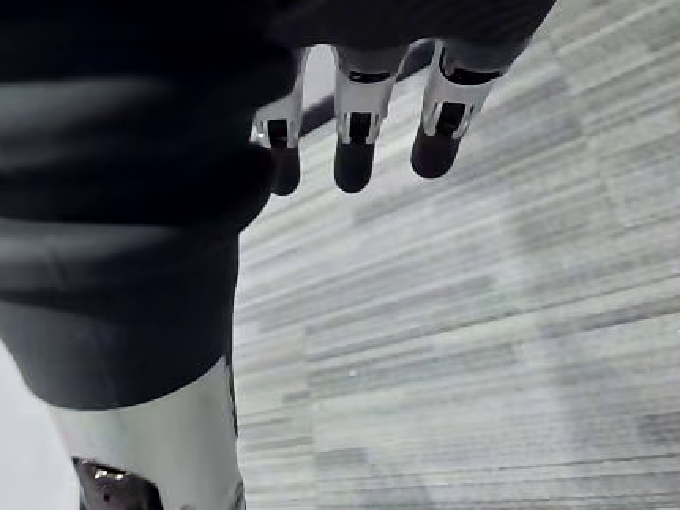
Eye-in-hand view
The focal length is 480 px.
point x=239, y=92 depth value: 5.0 cm
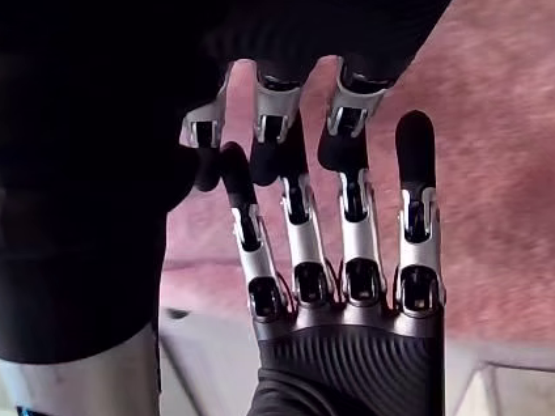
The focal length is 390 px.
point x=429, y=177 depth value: 17.7 cm
